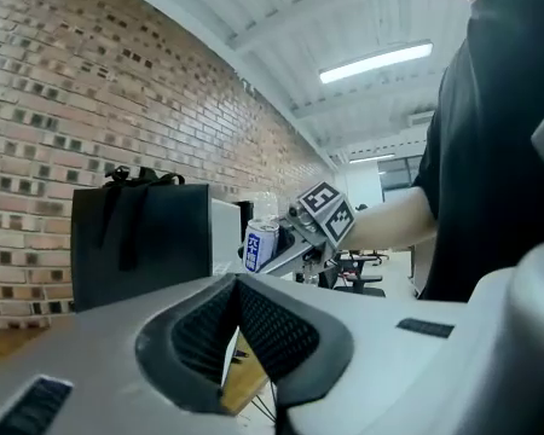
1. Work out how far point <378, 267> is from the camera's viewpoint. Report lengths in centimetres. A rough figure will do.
354 cm
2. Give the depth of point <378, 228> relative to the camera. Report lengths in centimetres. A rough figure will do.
35 cm
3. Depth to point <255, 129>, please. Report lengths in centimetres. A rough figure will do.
162 cm
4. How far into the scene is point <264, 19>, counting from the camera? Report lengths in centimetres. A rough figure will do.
111 cm
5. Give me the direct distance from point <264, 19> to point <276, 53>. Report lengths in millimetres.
472 mm
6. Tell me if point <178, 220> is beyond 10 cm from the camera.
Yes
